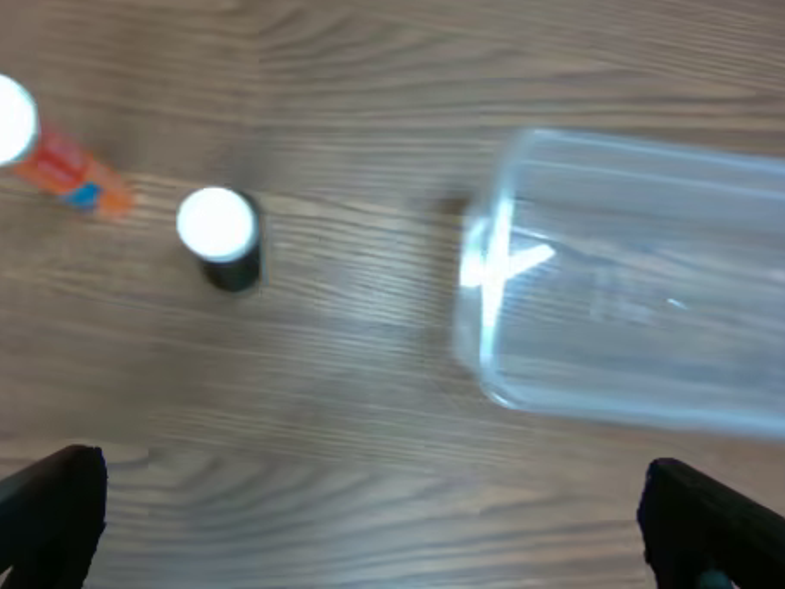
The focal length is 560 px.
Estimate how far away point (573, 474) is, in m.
0.35
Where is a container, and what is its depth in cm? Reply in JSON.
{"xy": [689, 280], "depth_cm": 37.2}
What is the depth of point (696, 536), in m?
0.08
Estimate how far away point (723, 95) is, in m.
0.39
